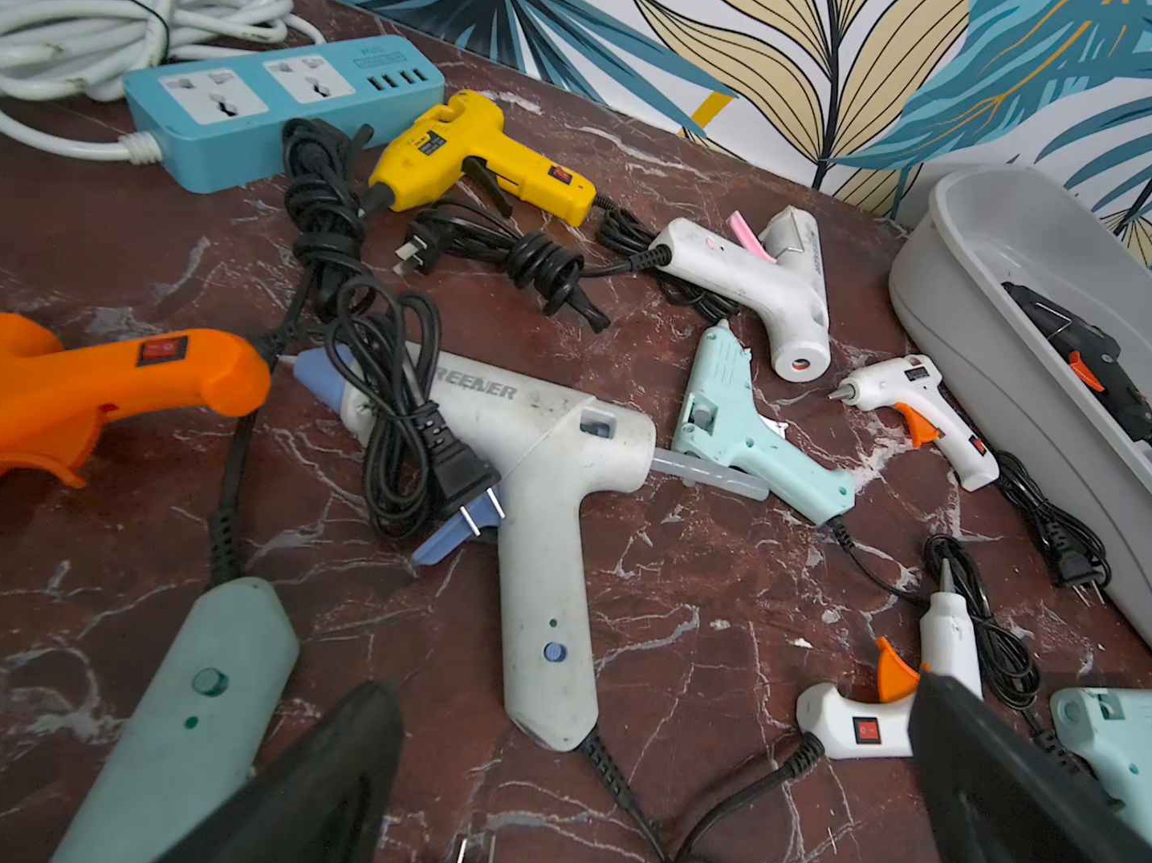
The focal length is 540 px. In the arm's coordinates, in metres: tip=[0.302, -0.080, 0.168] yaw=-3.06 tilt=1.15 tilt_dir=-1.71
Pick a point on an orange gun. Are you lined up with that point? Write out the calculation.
Orange gun: pixel (49, 405)
Spot straight below the gripper: (480, 763)
Offset right in the image: about -0.166 m
Offset up in the image: about 0.089 m
Image right, in the arm's axes = (cos(yaw), sin(yaw)) = (cos(-3.06), sin(-3.06)) = (-0.997, -0.082)
Image up, in the arm's axes = (-sin(yaw), cos(yaw)) = (0.082, -0.997)
Move = offset right * image right + offset up * image up = -0.166 * (-0.997, -0.082) + 0.089 * (0.082, -0.997) = (0.173, -0.075) m
Goal = tip + move = (0.302, -0.080) + (0.173, -0.075) = (0.475, -0.155) m
Length of the move = sqrt(0.173^2 + (-0.075)^2) = 0.189 m
Lined up (within 0.02 m)? 0.189 >= 0.02, so no
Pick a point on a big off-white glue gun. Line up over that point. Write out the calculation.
Big off-white glue gun: pixel (568, 445)
Spot straight below the gripper: (480, 763)
Offset right in the image: about 0.011 m
Offset up in the image: about 0.113 m
Image right, in the arm's axes = (cos(yaw), sin(yaw)) = (cos(-3.06), sin(-3.06)) = (-0.997, -0.082)
Image up, in the arm's axes = (-sin(yaw), cos(yaw)) = (0.082, -0.997)
Move = offset right * image right + offset up * image up = 0.011 * (-0.997, -0.082) + 0.113 * (0.082, -0.997) = (-0.002, -0.114) m
Goal = tip + move = (0.302, -0.080) + (-0.002, -0.114) = (0.300, -0.194) m
Length of the move = sqrt((-0.002)^2 + (-0.114)^2) = 0.114 m
Lined up before the move (within 0.02 m)? 0.114 >= 0.02, so no
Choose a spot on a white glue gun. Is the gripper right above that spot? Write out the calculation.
White glue gun: pixel (900, 382)
Spot straight below the gripper: (480, 763)
Offset right in the image: about 0.262 m
Offset up in the image: about 0.231 m
Image right, in the arm's axes = (cos(yaw), sin(yaw)) = (cos(-3.06), sin(-3.06)) = (-0.997, -0.082)
Image up, in the arm's axes = (-sin(yaw), cos(yaw)) = (0.082, -0.997)
Move = offset right * image right + offset up * image up = 0.262 * (-0.997, -0.082) + 0.231 * (0.082, -0.997) = (-0.242, -0.252) m
Goal = tip + move = (0.302, -0.080) + (-0.242, -0.252) = (0.060, -0.332) m
Length of the move = sqrt((-0.242)^2 + (-0.252)^2) = 0.349 m
Lined up (within 0.02 m)? 0.349 >= 0.02, so no
